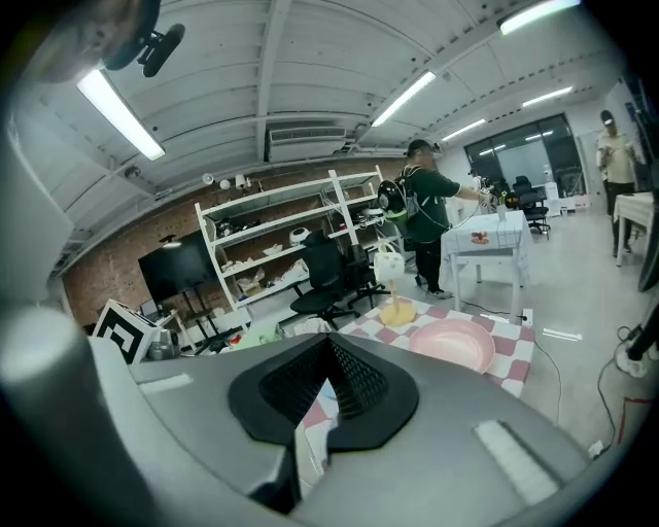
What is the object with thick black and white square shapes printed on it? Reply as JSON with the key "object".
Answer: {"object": "box with a black and white marker pattern"}
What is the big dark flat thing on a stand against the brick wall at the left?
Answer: It is a black screen, like a television or monitor.
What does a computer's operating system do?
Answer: It manages the computer's hardware and lets other programs run on it.
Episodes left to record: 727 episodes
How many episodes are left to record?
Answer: There are 727 episodes left to record.
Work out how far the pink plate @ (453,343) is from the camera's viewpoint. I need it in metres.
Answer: 0.36 meters
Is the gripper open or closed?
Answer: The gripper looks partly open, with a gap between its jaws.
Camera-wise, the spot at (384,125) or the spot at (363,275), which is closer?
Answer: The spot at (363,275)
